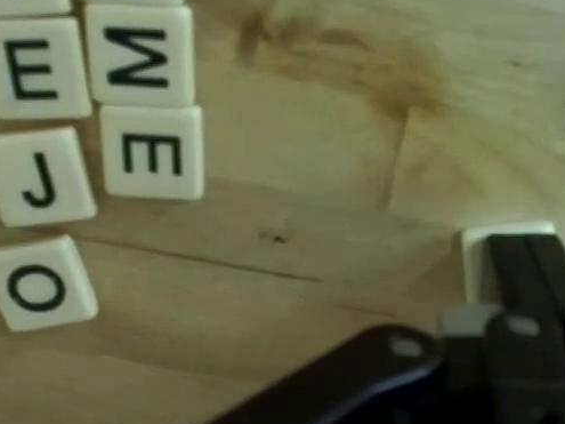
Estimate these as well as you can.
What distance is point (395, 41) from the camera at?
15.3 cm

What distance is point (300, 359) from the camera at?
18.2 cm

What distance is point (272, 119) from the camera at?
16.0 cm

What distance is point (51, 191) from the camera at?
16.5 cm

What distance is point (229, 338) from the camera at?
18.1 cm

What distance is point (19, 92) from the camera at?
15.7 cm

